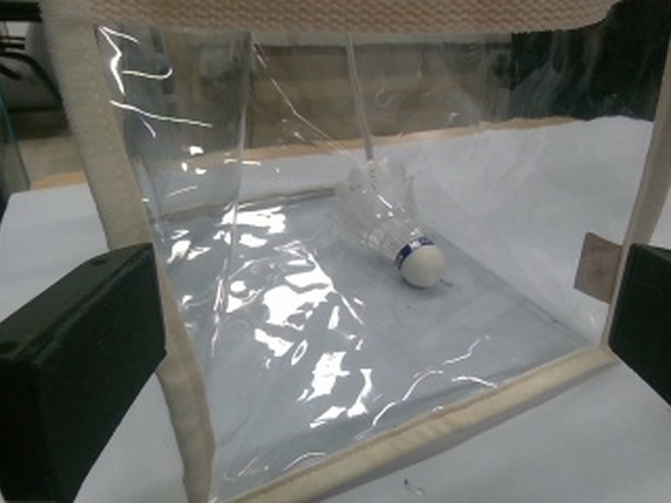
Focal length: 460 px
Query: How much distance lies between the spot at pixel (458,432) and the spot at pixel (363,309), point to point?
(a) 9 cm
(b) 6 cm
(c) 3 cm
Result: a
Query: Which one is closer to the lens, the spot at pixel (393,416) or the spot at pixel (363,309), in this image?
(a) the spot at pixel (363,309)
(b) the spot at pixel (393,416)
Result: b
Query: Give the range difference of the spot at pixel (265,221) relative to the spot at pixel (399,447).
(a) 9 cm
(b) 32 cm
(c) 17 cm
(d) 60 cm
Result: c
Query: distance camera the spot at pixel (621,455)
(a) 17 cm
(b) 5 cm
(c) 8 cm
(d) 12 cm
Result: a
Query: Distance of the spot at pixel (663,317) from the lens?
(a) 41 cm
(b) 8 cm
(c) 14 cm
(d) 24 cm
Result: b
